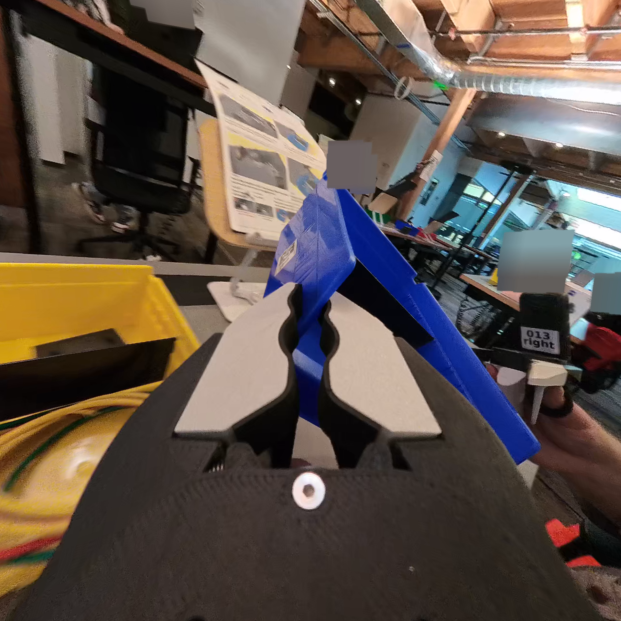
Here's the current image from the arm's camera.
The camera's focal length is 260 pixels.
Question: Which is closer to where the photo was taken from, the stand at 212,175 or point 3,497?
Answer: point 3,497

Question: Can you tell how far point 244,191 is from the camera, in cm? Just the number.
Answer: 47.6

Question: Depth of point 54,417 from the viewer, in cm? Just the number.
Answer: 24.8

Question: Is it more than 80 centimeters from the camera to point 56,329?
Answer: nope

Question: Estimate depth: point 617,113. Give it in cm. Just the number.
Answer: 297.2

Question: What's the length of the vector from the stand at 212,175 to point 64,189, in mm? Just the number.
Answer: 3094

